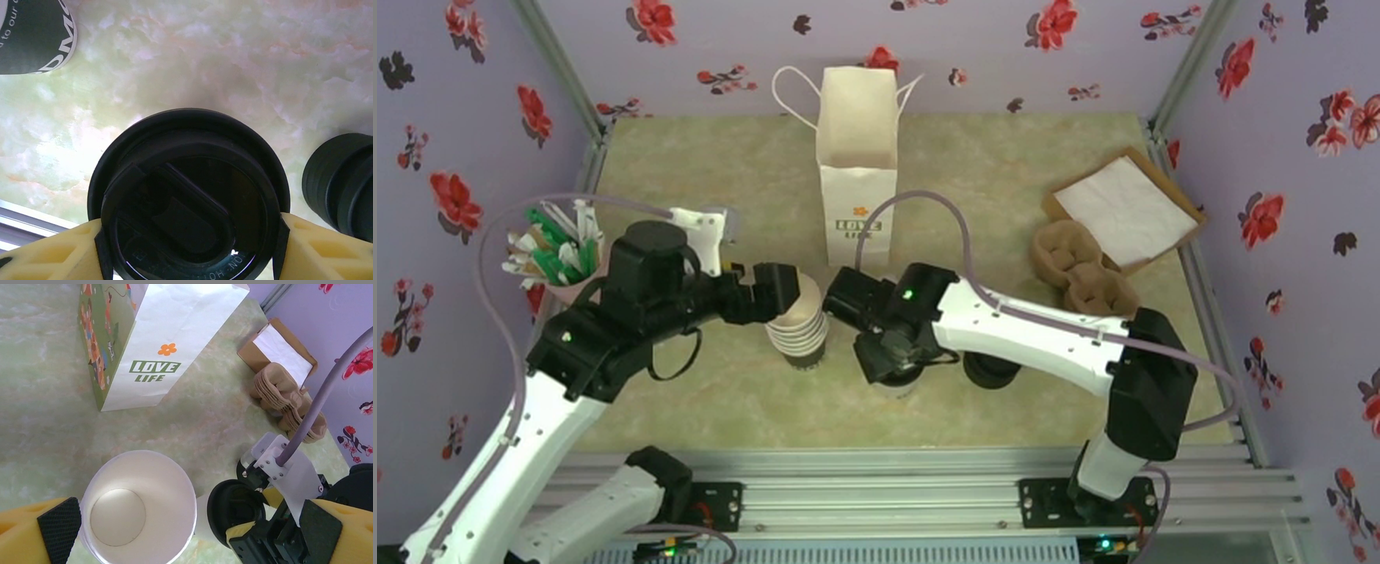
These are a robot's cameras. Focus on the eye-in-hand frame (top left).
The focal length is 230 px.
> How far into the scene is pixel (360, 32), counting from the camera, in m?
roughly 0.193 m
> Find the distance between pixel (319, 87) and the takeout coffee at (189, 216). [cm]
roughly 18.2 cm
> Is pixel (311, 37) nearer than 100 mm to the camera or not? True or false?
false
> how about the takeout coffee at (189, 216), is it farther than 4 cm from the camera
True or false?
true
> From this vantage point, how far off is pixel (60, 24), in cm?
roughly 14.6 cm
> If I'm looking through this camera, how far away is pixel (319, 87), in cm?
roughly 20.1 cm
